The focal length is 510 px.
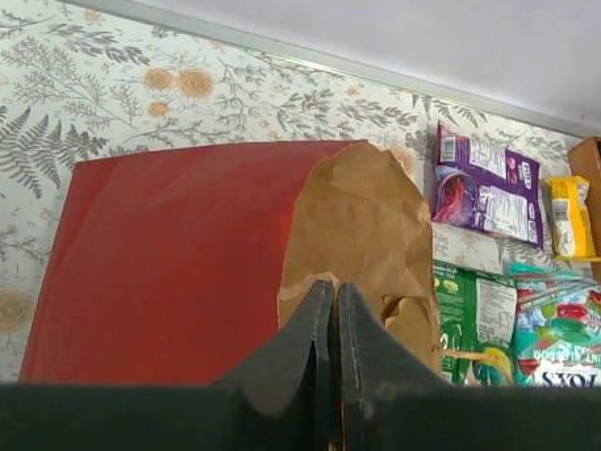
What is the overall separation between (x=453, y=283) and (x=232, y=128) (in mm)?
304

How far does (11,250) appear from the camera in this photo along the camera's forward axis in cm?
49.1

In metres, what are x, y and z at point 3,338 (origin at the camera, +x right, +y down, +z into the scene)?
(-0.257, 0.098, 0.464)

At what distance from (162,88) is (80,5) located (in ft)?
0.44

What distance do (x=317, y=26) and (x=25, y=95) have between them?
12.99 inches

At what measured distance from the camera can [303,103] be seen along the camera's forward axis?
626 millimetres

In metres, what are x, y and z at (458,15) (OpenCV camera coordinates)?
(0.184, -0.245, 0.580)

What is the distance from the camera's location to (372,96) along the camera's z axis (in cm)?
65.7

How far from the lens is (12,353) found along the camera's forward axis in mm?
462

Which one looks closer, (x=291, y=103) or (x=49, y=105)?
(x=49, y=105)

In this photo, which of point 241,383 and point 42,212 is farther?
point 42,212

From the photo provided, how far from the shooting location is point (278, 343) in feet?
0.32

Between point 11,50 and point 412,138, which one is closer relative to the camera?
point 11,50

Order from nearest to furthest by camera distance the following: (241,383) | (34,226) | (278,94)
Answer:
(241,383), (34,226), (278,94)

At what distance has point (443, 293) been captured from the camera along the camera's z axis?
552 millimetres

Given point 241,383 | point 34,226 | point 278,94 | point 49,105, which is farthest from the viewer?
point 278,94

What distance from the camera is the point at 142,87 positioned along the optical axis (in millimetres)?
580

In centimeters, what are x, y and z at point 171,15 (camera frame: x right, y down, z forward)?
(-15.2, -25.0, 62.0)

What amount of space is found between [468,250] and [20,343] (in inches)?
18.84

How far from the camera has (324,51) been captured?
660 millimetres

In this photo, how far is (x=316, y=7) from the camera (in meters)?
0.60

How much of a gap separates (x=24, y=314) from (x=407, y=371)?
475 mm

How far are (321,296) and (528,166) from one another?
62.9 centimetres
